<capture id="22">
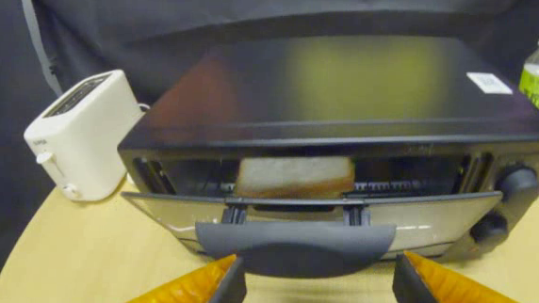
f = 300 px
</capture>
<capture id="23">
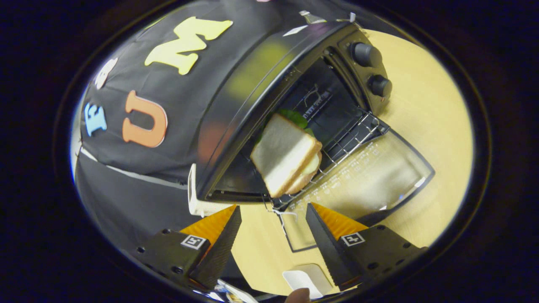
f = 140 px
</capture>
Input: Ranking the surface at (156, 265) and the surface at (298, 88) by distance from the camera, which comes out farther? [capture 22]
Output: It's the surface at (156, 265).
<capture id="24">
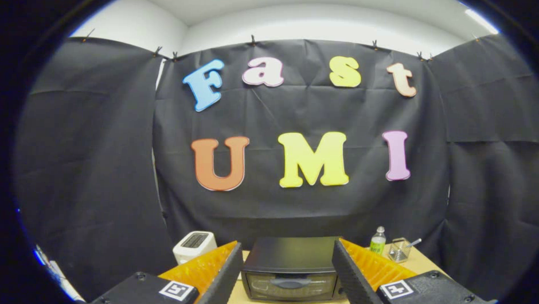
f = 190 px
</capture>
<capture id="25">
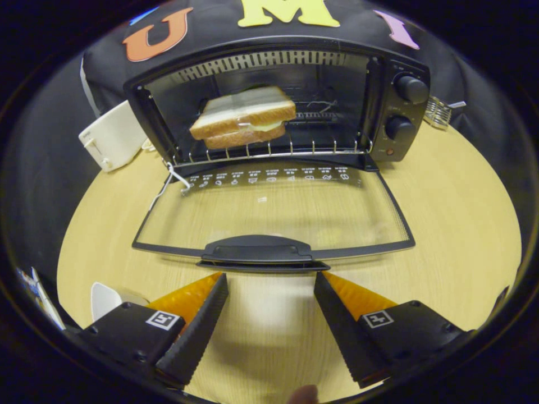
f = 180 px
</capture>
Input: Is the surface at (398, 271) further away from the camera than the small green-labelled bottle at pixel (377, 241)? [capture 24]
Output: no
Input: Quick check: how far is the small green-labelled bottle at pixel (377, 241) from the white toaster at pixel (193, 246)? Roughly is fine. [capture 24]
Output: Looks like 73 centimeters.
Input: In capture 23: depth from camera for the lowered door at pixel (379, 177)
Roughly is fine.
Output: It's roughly 16 centimeters from the lens.
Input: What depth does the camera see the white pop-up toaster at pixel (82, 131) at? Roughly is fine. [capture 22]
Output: Roughly 39 centimeters.
